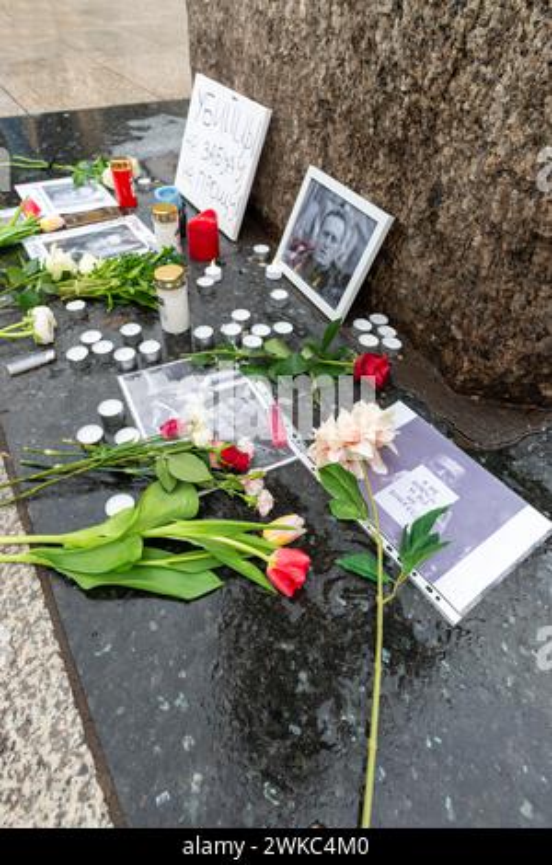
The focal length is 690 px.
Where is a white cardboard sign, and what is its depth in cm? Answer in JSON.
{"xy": [221, 151], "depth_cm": 130.1}
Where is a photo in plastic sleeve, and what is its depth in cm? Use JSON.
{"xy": [205, 405], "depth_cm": 92.5}
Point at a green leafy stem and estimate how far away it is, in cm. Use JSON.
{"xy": [374, 573], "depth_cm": 72.8}
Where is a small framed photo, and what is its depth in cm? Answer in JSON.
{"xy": [330, 242], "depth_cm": 107.8}
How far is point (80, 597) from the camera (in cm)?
72.9
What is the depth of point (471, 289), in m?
0.888
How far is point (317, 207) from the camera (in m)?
1.101
